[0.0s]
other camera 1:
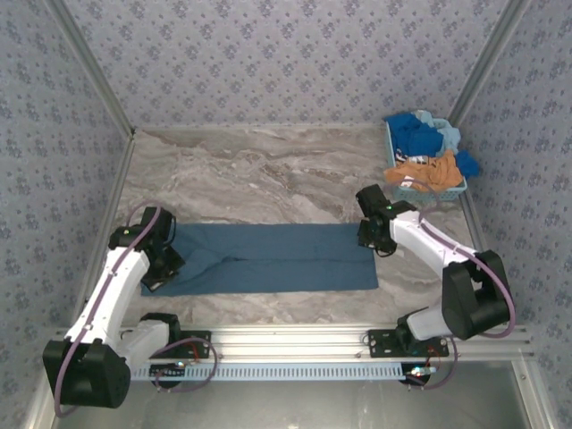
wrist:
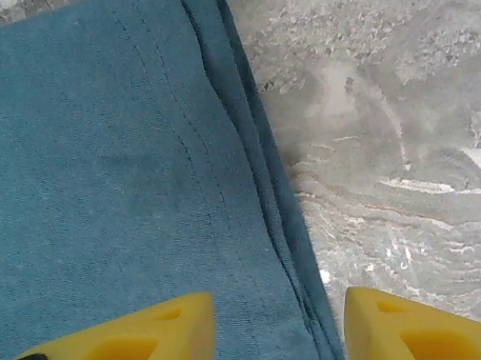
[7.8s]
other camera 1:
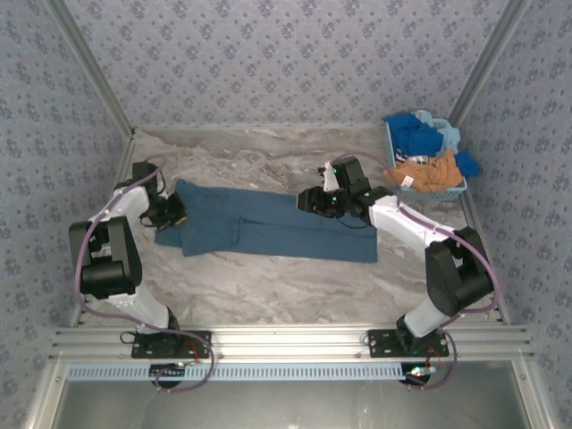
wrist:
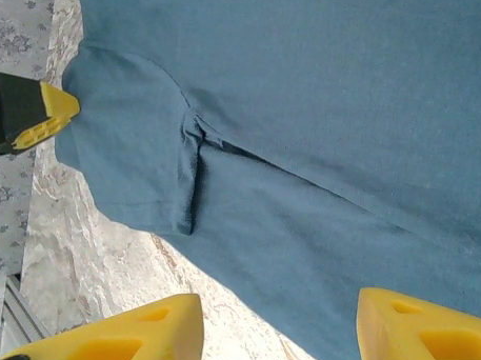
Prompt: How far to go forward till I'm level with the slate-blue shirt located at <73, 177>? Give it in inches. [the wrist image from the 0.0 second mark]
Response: 2.0

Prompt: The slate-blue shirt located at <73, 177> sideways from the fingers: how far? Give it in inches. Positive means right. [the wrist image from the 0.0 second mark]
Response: -2.7

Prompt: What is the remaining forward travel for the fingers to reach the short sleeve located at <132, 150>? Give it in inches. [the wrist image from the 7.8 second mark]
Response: 10.2

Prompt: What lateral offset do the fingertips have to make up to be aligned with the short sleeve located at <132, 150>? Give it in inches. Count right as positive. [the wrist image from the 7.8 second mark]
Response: -4.9

